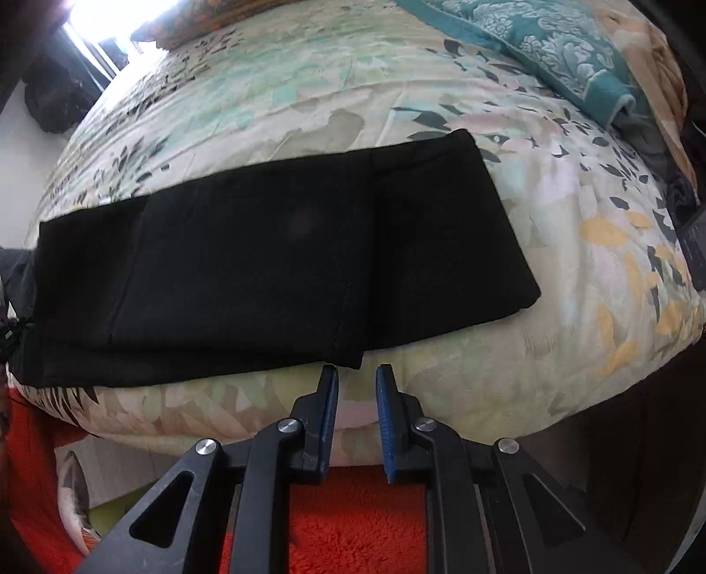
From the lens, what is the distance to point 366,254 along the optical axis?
0.13 meters

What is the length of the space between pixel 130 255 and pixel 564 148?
0.38 m

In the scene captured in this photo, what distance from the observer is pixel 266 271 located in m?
0.14

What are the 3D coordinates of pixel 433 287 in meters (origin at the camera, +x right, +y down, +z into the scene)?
(0.037, -0.008, 0.128)

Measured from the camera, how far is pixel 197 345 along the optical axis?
12.9 centimetres

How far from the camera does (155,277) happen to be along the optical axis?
148mm

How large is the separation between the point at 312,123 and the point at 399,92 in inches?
3.61

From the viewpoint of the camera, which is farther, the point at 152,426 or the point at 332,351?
the point at 152,426

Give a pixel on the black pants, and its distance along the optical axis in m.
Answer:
(283, 261), 0.137 m

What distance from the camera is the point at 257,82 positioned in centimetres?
26.7

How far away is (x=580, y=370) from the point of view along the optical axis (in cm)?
11.4

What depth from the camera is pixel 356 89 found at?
0.698 feet

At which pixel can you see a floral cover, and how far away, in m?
(572, 247), 0.130 m

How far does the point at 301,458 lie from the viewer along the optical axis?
0.07 meters

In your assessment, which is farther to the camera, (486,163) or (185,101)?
(185,101)

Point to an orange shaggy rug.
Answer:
(353, 525)

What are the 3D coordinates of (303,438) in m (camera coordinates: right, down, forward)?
(-0.016, 0.039, 0.072)

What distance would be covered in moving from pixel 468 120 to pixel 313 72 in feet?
0.69

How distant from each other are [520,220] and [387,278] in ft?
0.32

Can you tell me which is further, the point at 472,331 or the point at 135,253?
the point at 135,253
